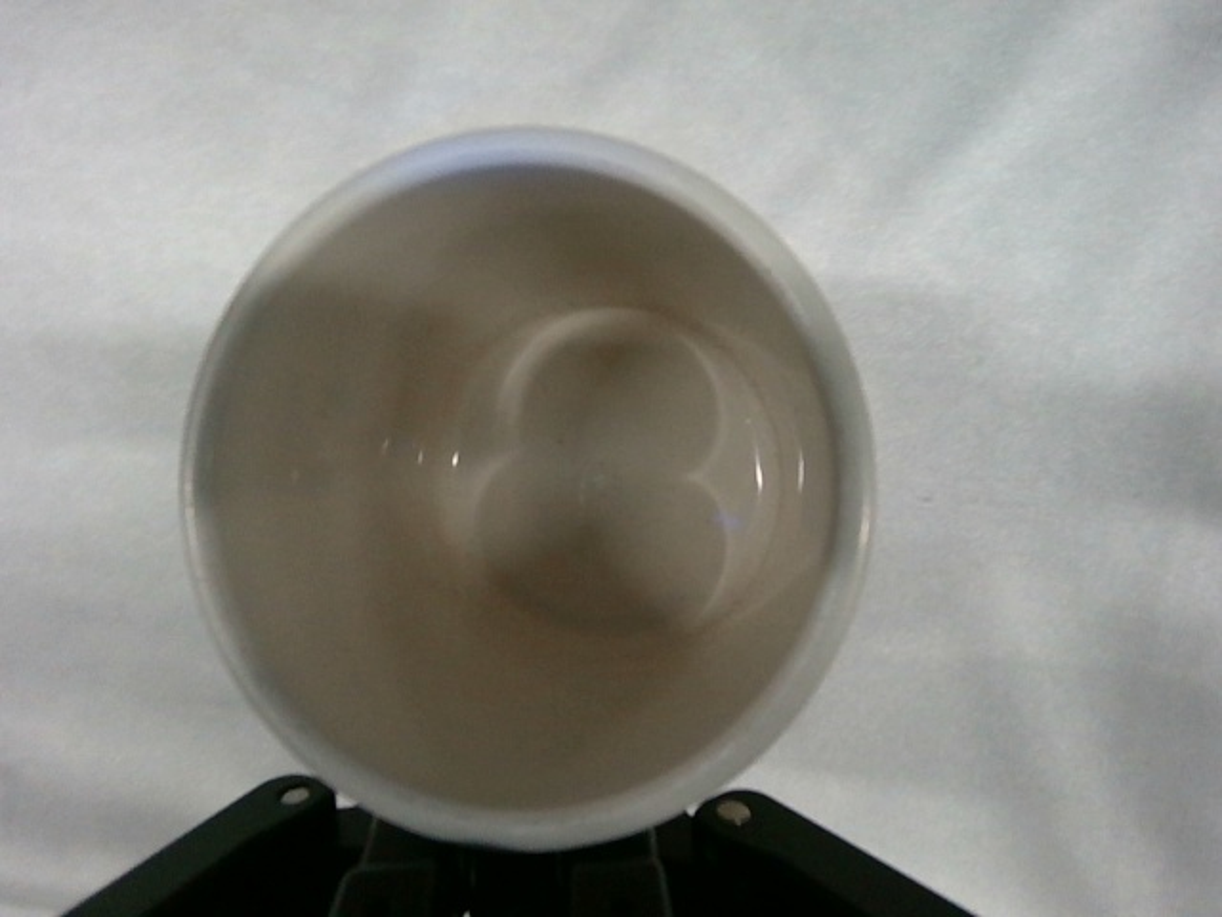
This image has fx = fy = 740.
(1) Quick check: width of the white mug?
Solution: 9.8 centimeters or so.
